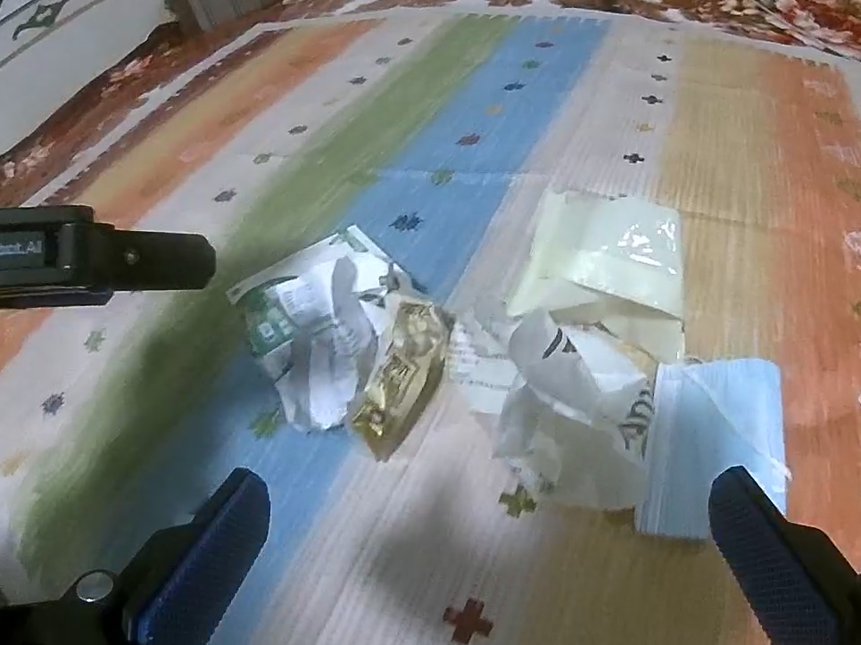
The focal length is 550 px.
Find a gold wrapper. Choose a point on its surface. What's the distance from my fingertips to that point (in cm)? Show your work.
Where the fingertips would meet: pixel (492, 473), depth ~ 12.9 cm
Gold wrapper: pixel (399, 383), depth ~ 25.5 cm
Ahead = object depth - fingertip depth = 25.5 - 12.9 = 12.6 cm
Right of the fingertips ~ -4.3 cm
Down from the fingertips ~ -0.8 cm
Distance = sqrt(ahead**2 + right**2 + down**2) = sqrt(12.6**2 + (-4.3)**2 + (-0.8)**2) = 13.3 cm
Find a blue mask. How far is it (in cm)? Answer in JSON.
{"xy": [717, 445], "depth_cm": 22.2}
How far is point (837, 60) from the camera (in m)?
0.560
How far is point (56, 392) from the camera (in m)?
0.306
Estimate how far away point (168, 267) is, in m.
0.149
